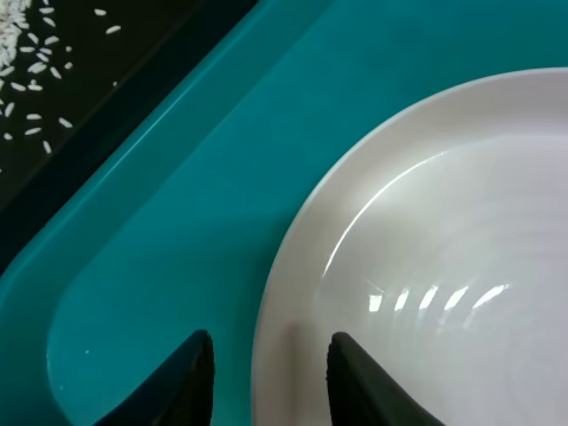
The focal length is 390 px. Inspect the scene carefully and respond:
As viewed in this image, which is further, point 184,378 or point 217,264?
point 217,264

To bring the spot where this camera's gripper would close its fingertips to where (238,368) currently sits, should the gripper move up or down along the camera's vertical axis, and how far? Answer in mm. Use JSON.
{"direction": "down", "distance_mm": 19}

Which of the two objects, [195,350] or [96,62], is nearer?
[195,350]

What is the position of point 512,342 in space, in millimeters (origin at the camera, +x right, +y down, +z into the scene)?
(75, 43, 128)

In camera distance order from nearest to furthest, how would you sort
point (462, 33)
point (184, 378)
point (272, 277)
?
1. point (184, 378)
2. point (272, 277)
3. point (462, 33)

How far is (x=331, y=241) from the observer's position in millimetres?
133

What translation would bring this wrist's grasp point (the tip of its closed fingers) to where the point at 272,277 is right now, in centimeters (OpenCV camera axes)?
(0.0, -1.4, 3.0)

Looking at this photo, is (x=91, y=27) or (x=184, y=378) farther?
(x=91, y=27)

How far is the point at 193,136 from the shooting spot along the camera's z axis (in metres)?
0.144

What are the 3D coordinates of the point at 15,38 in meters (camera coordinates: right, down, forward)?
(-0.117, -0.076, 0.161)

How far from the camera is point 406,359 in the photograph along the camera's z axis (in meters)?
0.129

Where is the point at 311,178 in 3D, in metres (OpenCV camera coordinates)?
(0.010, -0.013, 0.143)

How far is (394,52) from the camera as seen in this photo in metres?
0.152

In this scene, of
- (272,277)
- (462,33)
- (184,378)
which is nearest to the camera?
(184,378)

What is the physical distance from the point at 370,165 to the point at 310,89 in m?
0.042

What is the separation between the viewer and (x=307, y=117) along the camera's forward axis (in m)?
0.148

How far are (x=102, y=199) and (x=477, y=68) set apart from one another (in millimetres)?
148

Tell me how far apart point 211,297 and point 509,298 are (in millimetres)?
101

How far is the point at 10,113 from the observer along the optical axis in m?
0.155

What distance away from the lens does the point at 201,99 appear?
0.141 m

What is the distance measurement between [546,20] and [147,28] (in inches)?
6.33

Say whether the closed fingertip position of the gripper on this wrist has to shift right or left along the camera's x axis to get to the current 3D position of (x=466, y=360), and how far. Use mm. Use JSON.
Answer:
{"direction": "right", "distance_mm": 64}

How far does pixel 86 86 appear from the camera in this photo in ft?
0.511

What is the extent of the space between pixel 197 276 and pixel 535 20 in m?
0.164

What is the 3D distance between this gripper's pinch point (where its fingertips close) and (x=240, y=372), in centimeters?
4.2

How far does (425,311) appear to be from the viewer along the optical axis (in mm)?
131

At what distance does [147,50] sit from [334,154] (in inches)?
3.55
